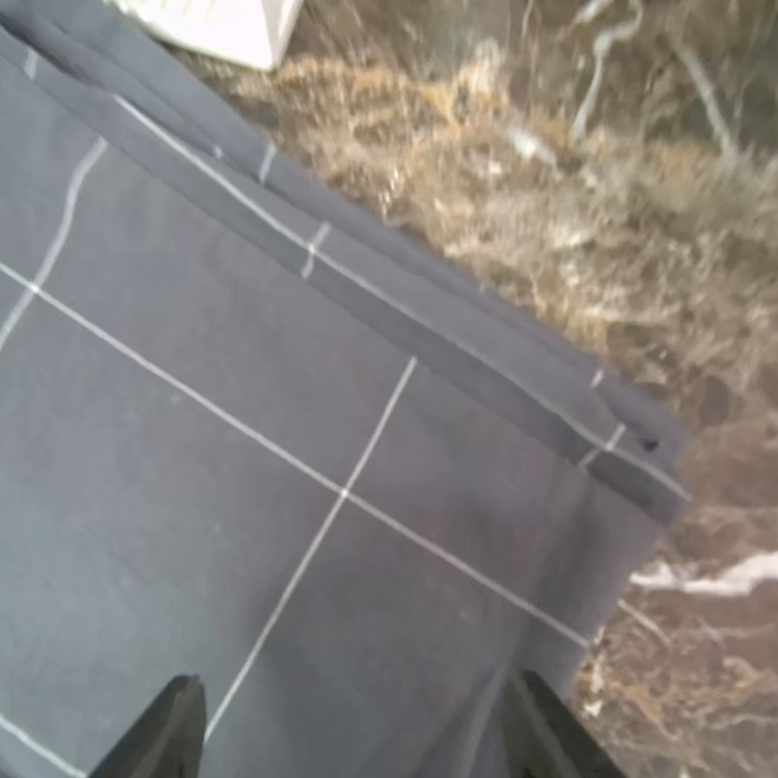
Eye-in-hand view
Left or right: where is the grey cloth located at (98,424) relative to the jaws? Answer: left
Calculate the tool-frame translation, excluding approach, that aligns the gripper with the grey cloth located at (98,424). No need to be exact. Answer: left: 7 cm and up: 3 cm
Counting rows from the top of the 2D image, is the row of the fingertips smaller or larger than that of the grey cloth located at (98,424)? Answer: larger
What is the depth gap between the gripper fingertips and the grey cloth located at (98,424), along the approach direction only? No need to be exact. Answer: about 5 cm
